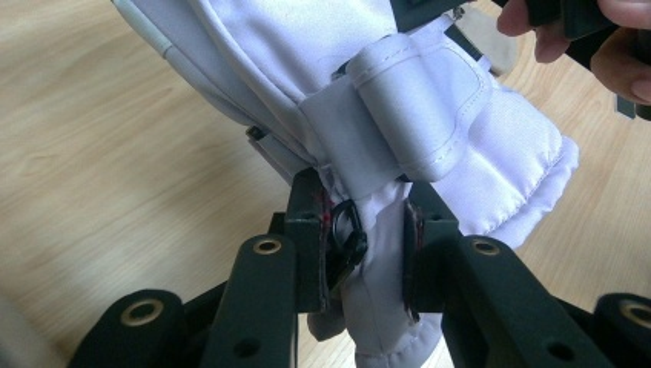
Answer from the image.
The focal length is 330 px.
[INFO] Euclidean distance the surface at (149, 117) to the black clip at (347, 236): 21.9 cm
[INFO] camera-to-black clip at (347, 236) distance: 9.2 cm
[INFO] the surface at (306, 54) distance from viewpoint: 8.9 cm
